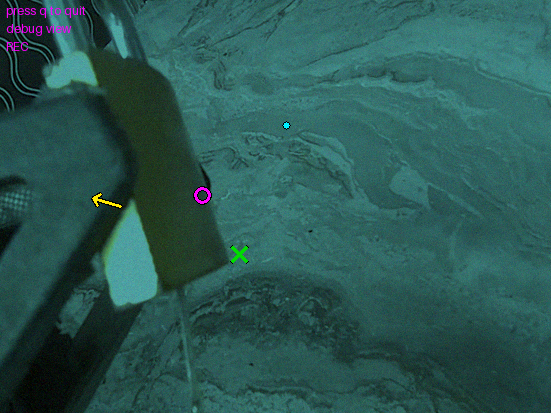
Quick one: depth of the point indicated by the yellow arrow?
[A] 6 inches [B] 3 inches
B
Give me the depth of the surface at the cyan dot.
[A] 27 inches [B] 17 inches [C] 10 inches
B
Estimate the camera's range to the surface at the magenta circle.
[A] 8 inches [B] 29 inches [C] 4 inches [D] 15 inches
C
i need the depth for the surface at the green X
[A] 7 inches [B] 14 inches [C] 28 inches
B
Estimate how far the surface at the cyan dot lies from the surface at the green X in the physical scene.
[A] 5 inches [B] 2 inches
A
